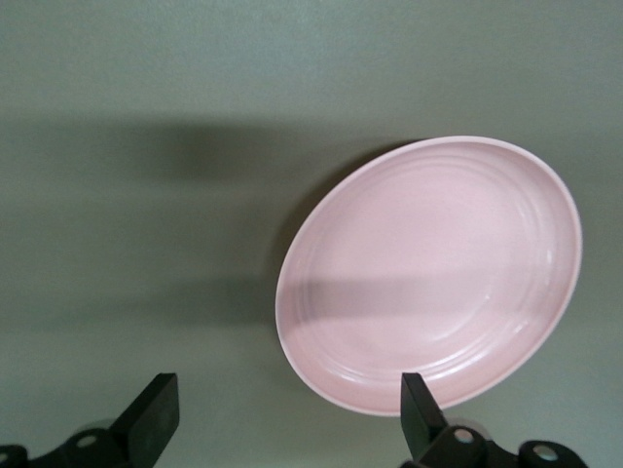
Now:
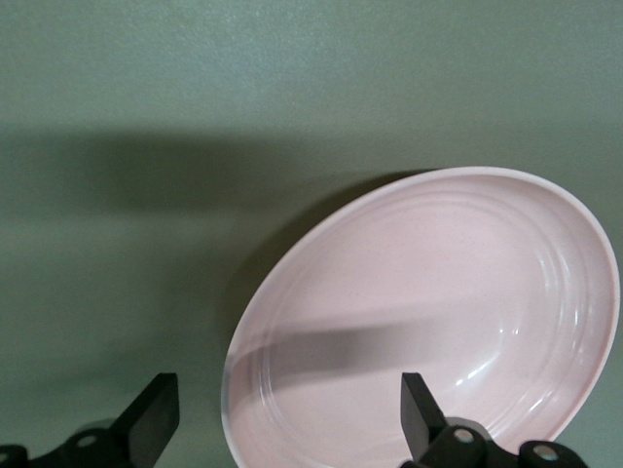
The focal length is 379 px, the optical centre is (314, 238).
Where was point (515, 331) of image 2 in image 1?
[501, 276]
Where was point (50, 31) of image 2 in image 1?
[186, 26]
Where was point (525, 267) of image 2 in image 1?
[509, 221]
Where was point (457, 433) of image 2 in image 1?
on the gripper
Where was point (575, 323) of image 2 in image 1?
[546, 268]
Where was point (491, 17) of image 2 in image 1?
[492, 24]
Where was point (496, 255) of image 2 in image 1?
[487, 209]
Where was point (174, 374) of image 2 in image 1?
on the gripper
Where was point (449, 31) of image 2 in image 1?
[460, 34]
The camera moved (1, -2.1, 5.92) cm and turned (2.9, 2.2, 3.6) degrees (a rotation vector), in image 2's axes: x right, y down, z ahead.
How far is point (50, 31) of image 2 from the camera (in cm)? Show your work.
In image 1: (186, 26)
Lens distortion: small
With the camera's turn undone = (186, 26) rotated by (-2.9, -2.2, -3.6) degrees = (161, 56)
Shift in x = 161 − 50 = 111 px
Pixels from centre = 161 − 314 = -153 px
Depth = (focal length × move right − pixels from centre × move ahead) / shift = (379 × 1 − (-153) × 5.92) / 111 = (379 − (-905.76)) / 111 = 1284.76 / 111 = 11.6 cm
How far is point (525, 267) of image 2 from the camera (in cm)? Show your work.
In image 1: (509, 221)
Lens distortion: small
With the camera's turn undone = (509, 221) rotated by (-2.9, -2.2, -3.6) degrees = (490, 229)
Shift in y = 229 − 267 = -38 px
Pixels from centre = 229 − 238 = -9 px
Depth = (focal length × move down − pixels from centre × move ahead) / shift = (379 × (-2.1) − (-9) × 5.92) / (-38) = (-795.9 − (-53.28)) / (-38) = -742.62 / (-38) = 19.5 cm
